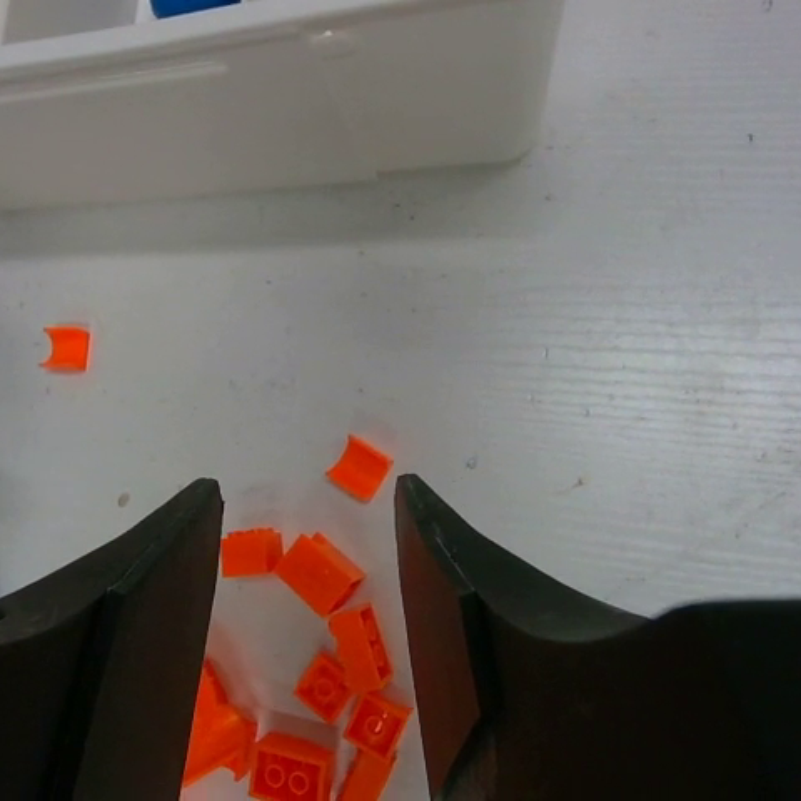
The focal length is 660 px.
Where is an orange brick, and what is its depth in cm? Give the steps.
Location: (314, 568)
Edge pixels: (292, 548), (347, 598)
Apparent size = √((347 − 292)² + (598 − 548)²) = 74 px
Actual size ≈ 2.3 cm
Distance from the camera = focal length × actual size / apparent size = 660 × 2.3 / 74 = 20.5 cm
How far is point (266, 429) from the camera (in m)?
0.234
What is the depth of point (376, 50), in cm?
15.7
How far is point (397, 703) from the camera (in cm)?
20.5
